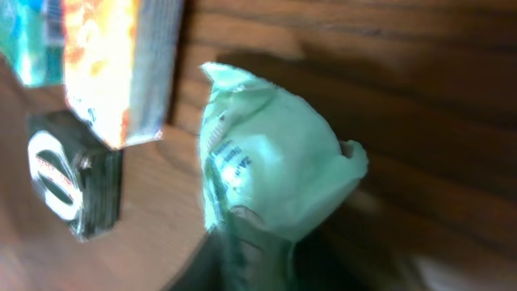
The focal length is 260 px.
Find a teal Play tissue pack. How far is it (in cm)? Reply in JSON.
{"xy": [280, 178], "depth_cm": 7.0}
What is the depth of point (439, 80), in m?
0.071
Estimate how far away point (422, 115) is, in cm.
7.5
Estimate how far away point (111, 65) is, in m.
0.095
